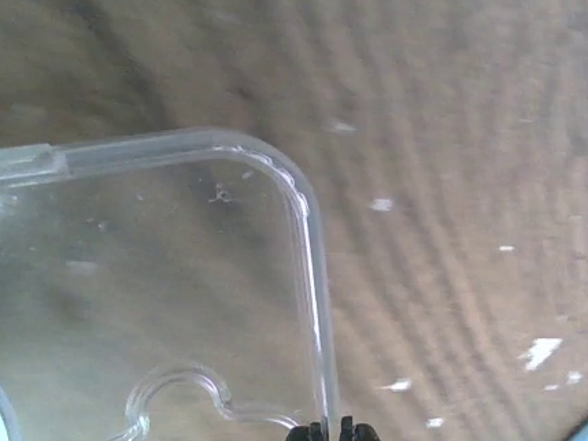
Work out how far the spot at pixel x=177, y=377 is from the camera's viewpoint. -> Roughly 12.8 cm.
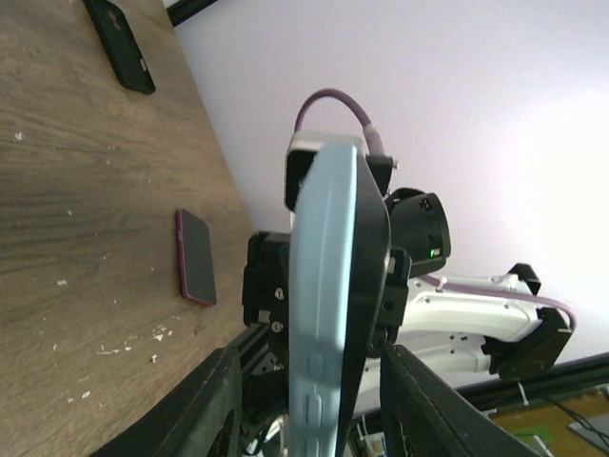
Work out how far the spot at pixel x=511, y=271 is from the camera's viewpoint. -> Roughly 44.2 cm.
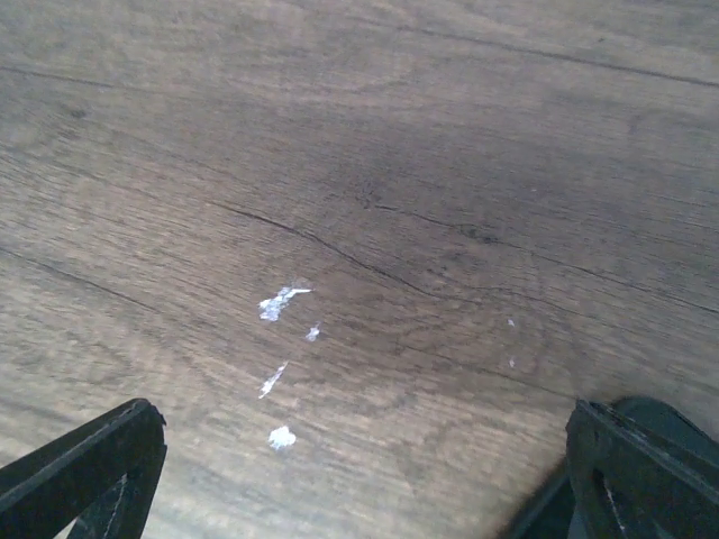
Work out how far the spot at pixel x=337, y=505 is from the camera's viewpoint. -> Roughly 14.1 cm.
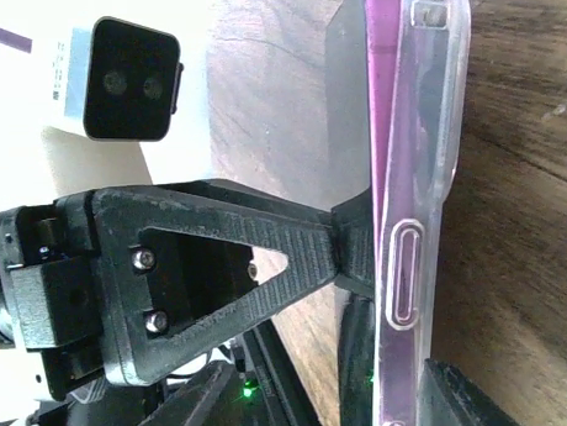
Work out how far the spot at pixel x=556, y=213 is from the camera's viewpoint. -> Roughly 9.0 cm.
